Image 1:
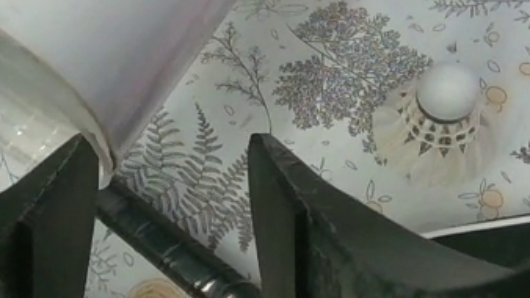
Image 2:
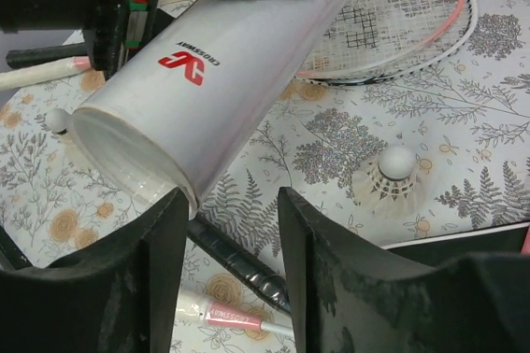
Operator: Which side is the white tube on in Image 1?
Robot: left
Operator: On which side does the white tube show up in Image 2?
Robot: left
